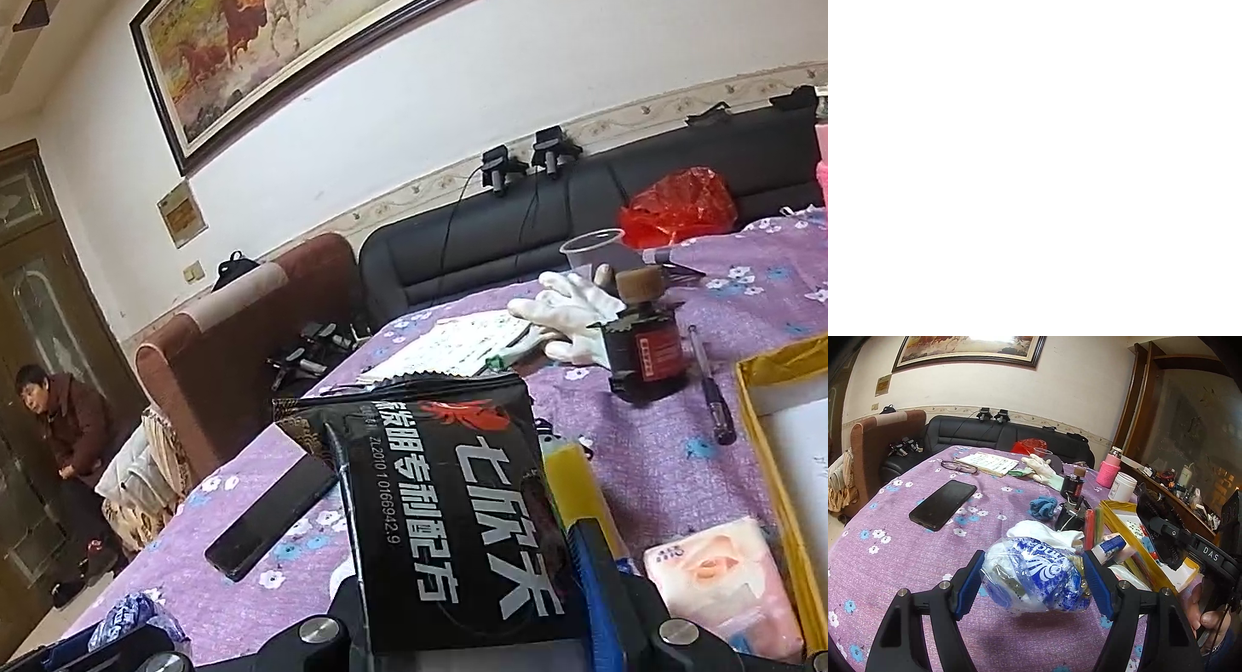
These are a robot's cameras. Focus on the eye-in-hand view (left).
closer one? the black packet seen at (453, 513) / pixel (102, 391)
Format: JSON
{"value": "black packet seen at (453, 513)"}

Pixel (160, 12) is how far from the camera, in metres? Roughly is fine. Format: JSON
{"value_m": 2.1}

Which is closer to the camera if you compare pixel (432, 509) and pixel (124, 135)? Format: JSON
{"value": "pixel (432, 509)"}

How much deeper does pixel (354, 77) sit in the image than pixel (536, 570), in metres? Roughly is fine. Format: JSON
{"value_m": 1.8}

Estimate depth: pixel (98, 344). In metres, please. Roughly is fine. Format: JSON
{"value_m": 3.0}

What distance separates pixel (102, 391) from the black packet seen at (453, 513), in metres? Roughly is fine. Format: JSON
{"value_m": 3.5}

